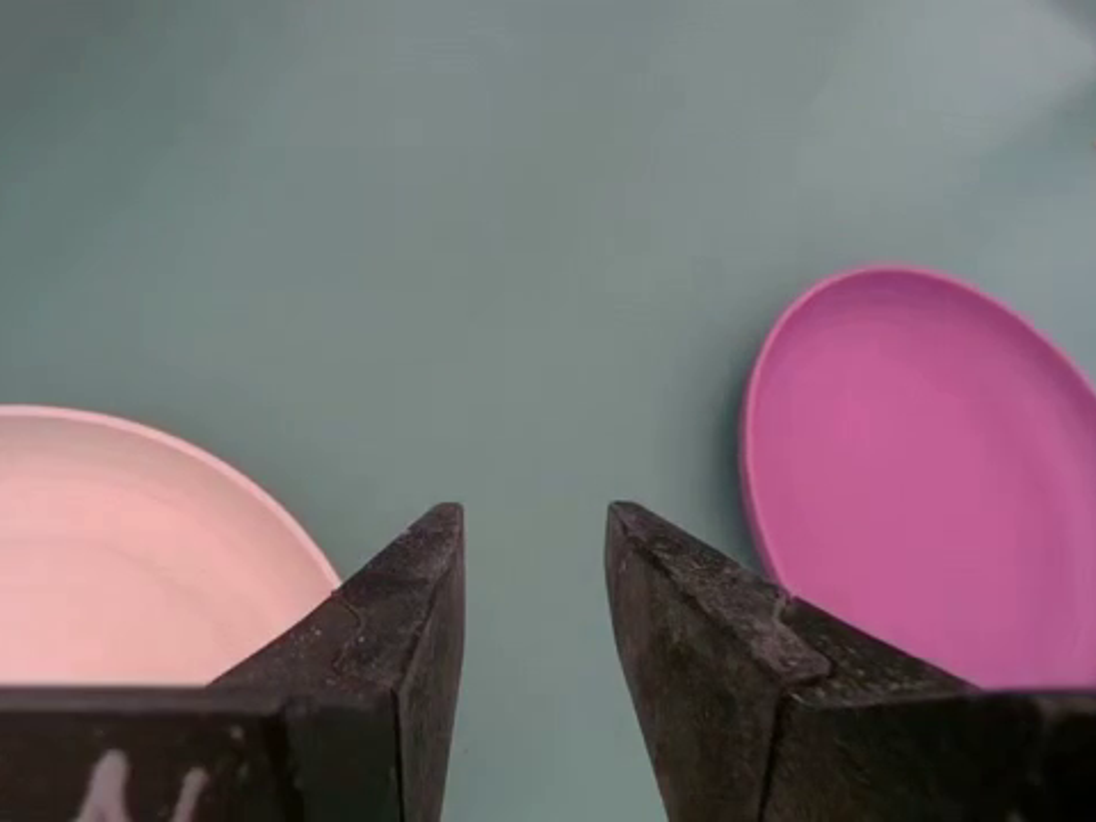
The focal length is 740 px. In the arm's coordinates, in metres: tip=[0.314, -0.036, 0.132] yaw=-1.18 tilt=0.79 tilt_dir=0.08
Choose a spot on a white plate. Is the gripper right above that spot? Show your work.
White plate: at (3, 544)
Spot straight below the gripper: (381, 641)
Error right in the picture ≈ -0.106 m
Error up in the picture ≈ 0.021 m
Picture right, in the arm's axes = (cos(yaw), sin(yaw)) = (cos(-1.18), sin(-1.18)) = (0.381, -0.925)
Picture up, in the arm's axes = (-sin(yaw), cos(yaw)) = (0.925, 0.381)
Move = error right × picture right + error up × picture up = -0.106 × (0.381, -0.925) + 0.021 × (0.925, 0.381) = (-0.021, 0.106) m
Goal = tip + move = (0.314, -0.036) + (-0.021, 0.106) = (0.293, 0.070) m
Length of the move = √((-0.021)² + 0.106²) = 0.108 m
Lined up (within 0.02 m)? 0.108 ≥ 0.02, so no
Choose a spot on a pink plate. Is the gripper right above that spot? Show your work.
Pink plate: at (953, 510)
Spot straight below the gripper: (381, 641)
Error right in the picture ≈ 0.228 m
Error up in the picture ≈ 0.055 m
Picture right, in the arm's axes = (cos(yaw), sin(yaw)) = (cos(-1.18), sin(-1.18)) = (0.381, -0.925)
Picture up, in the arm's axes = (-sin(yaw), cos(yaw)) = (0.925, 0.381)
Move = error right × picture right + error up × picture up = 0.228 × (0.381, -0.925) + 0.055 × (0.925, 0.381) = (0.138, -0.190) m
Goal = tip + move = (0.314, -0.036) + (0.138, -0.190) = (0.452, -0.226) m
Length of the move = √(0.138² + (-0.190)²) = 0.235 m
Lined up (within 0.02 m)? 0.235 ≥ 0.02, so no
